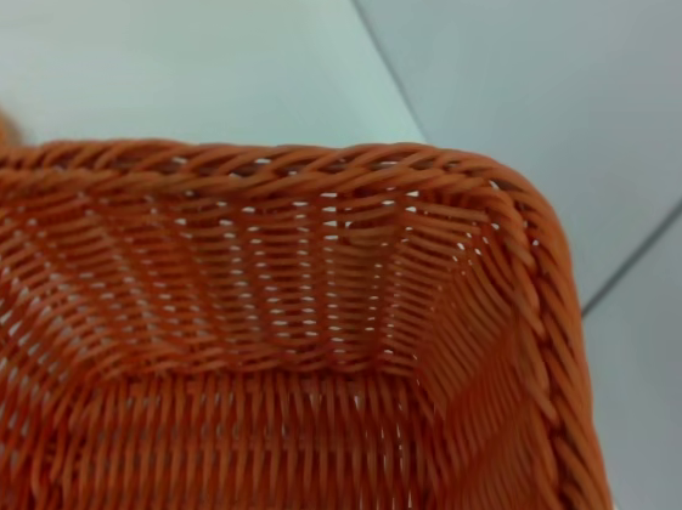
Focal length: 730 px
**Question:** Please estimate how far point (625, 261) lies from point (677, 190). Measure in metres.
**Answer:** About 0.035 m apart.

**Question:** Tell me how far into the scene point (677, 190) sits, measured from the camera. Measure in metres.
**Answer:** Maybe 0.261 m.

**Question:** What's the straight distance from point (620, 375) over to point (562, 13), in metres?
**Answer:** Around 0.152 m, point to point.

